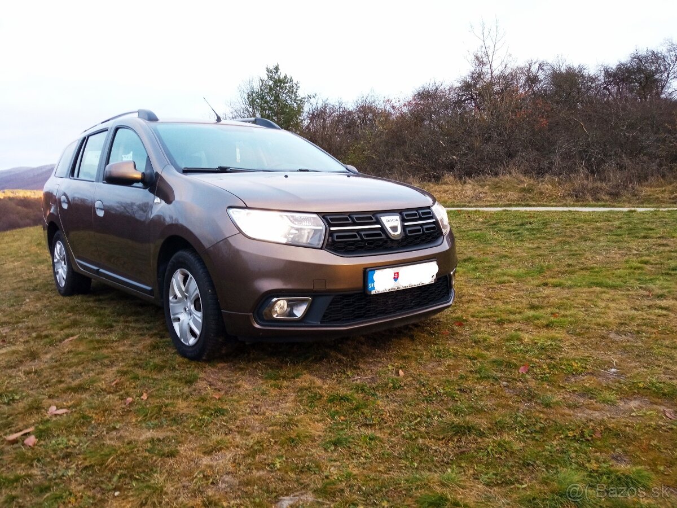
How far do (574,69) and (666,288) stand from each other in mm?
22337

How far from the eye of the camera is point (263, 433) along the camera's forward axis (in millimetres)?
2498

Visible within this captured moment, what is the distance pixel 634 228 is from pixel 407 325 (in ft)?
19.1

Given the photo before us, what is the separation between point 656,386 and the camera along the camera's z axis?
9.23ft

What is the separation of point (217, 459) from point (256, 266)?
1.06 metres

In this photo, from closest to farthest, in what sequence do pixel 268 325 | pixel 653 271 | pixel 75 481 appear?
pixel 75 481, pixel 268 325, pixel 653 271

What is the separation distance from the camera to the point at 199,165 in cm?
375

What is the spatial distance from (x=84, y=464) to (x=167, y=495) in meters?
0.47

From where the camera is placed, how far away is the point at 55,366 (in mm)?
3498

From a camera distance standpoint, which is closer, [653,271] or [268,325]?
[268,325]

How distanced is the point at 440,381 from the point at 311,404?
2.43 feet

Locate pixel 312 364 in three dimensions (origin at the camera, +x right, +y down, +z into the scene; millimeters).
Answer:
(-158, 681, 3363)

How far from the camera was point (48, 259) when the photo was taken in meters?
9.35

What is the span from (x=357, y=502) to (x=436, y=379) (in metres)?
1.22

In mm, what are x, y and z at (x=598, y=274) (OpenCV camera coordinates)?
(2670, 206, 5629)

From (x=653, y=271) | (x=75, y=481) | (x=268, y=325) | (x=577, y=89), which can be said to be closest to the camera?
(x=75, y=481)

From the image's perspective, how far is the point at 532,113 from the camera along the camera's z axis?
21000 mm

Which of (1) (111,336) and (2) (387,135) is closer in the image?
(1) (111,336)

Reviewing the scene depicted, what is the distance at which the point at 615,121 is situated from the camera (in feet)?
61.1

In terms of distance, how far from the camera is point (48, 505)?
198cm

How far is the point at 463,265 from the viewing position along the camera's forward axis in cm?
657

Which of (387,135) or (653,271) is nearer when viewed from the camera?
(653,271)

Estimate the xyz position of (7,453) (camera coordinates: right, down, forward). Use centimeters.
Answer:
(-143, 86, 237)
